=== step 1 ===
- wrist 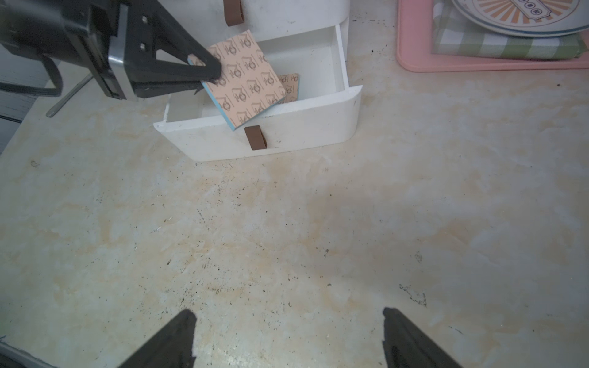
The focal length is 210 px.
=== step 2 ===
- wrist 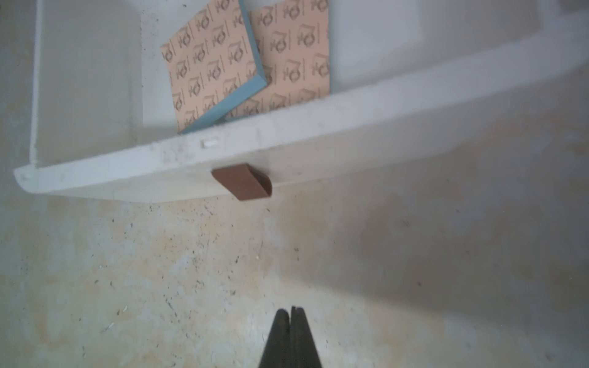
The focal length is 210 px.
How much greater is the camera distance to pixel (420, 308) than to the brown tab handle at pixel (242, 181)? About 2.0 cm.
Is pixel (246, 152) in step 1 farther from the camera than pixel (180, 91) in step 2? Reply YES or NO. YES.
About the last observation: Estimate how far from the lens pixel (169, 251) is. About 17.8 cm.
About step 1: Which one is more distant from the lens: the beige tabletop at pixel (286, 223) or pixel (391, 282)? The beige tabletop at pixel (286, 223).
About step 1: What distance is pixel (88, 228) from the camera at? About 33.5 cm.
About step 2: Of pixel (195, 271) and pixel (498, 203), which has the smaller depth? Pixel (498, 203).
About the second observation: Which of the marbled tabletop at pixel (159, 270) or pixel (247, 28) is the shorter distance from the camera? Pixel (247, 28).
